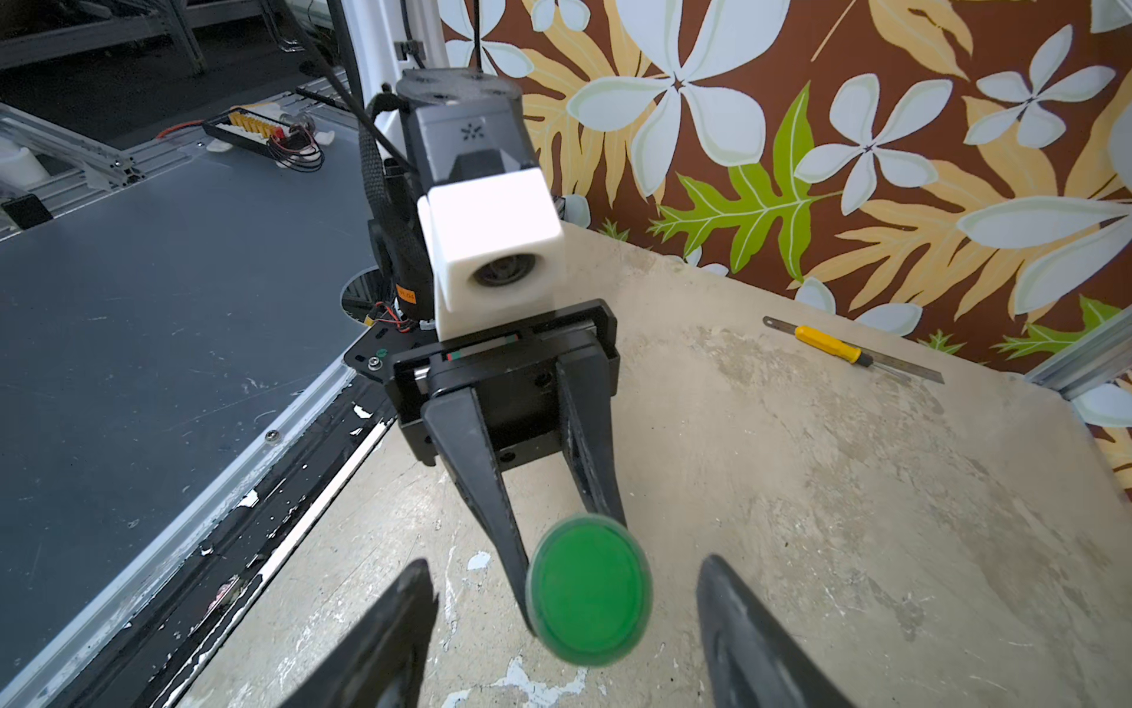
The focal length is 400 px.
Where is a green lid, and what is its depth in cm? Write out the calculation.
Position in the image: (587, 576)
Edges: (526, 590), (651, 590)
Size in pixels = 651 - 526 = 125 px
Real size ≈ 3.2 cm
Distance = focal length × real size / size in pixels = 400 × 3.2 / 125 = 10.2 cm
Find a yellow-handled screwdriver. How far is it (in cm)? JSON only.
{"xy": [819, 340], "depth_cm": 49.2}
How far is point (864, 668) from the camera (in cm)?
29.1
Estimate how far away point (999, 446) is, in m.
0.439
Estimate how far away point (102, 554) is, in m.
0.280
